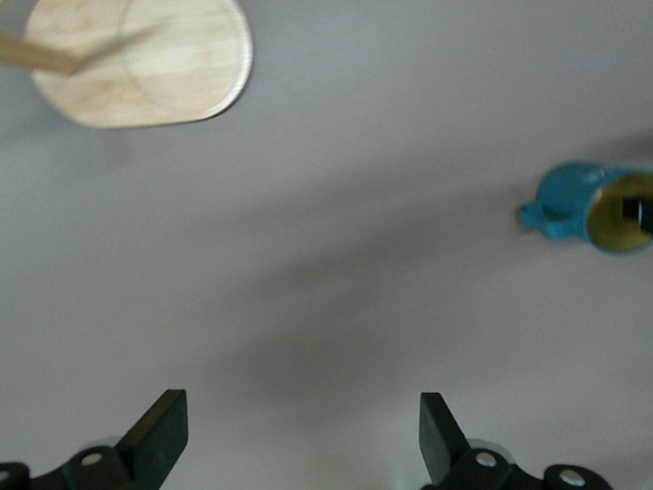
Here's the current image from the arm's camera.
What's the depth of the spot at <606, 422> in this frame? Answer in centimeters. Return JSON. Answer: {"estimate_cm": 54.7}
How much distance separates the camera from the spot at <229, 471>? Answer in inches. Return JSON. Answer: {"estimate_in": 22.3}
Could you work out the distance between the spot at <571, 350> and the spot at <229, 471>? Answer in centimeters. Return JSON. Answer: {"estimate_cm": 50.1}
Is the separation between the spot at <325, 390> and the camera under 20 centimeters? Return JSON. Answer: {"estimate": false}
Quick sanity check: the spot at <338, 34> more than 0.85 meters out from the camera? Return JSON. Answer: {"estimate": false}
